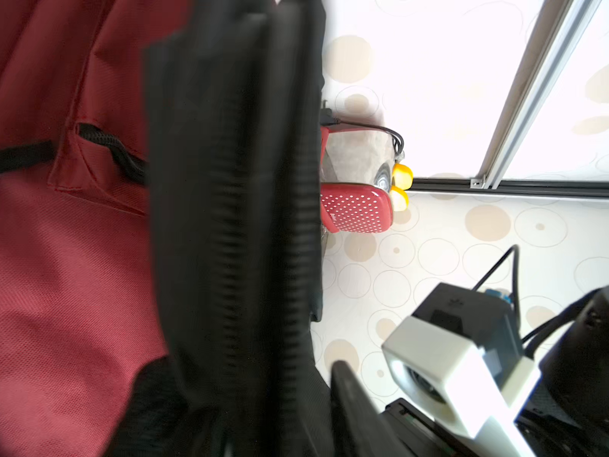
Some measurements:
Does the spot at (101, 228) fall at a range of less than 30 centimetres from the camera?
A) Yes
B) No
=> A
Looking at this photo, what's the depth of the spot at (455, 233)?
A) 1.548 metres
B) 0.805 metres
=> B
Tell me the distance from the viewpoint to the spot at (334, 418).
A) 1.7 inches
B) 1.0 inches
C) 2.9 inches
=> C
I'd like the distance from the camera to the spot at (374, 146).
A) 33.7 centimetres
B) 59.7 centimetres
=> B
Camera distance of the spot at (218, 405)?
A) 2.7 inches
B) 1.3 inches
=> A
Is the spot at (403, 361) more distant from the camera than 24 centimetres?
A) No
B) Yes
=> A
